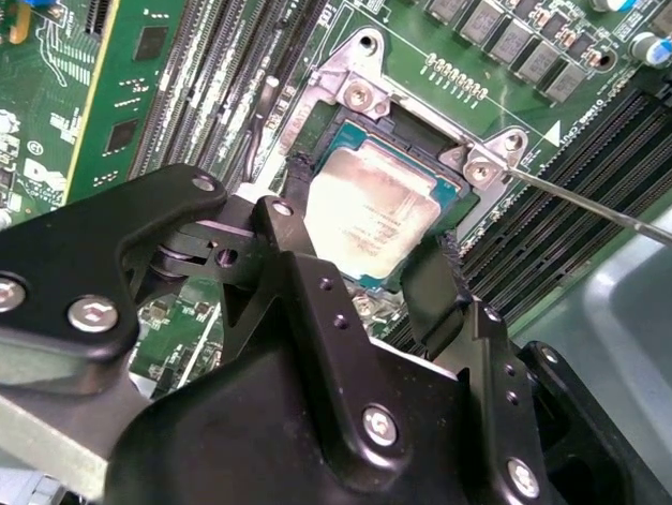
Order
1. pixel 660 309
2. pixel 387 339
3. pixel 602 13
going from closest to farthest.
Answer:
pixel 602 13, pixel 660 309, pixel 387 339

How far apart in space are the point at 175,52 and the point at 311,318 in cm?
9.4

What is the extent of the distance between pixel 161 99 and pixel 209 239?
6.0 centimetres

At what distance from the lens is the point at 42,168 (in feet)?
0.50

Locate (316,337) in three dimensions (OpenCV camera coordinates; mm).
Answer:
(-3, 14, 72)

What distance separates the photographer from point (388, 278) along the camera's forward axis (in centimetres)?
16.5

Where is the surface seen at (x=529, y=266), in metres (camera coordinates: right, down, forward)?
(0.074, 0.005, 0.162)

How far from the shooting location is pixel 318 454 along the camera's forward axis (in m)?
0.06

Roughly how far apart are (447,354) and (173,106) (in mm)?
110

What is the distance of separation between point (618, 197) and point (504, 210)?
37mm

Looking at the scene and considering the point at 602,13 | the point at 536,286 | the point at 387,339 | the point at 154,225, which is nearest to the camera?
the point at 154,225

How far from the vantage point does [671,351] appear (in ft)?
0.43

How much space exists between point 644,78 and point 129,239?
0.14 meters

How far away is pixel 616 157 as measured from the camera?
136mm

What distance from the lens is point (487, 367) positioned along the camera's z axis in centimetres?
9.0

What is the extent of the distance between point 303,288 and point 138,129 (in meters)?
0.09

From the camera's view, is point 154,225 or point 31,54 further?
point 31,54

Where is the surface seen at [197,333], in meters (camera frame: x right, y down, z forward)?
(-0.064, 0.038, 0.196)

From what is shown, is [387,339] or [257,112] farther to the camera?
[387,339]

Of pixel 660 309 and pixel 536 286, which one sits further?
pixel 536 286

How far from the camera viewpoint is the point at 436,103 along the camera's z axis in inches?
5.18

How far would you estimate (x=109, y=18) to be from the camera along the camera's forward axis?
0.304 ft

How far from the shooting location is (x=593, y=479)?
3.42 inches
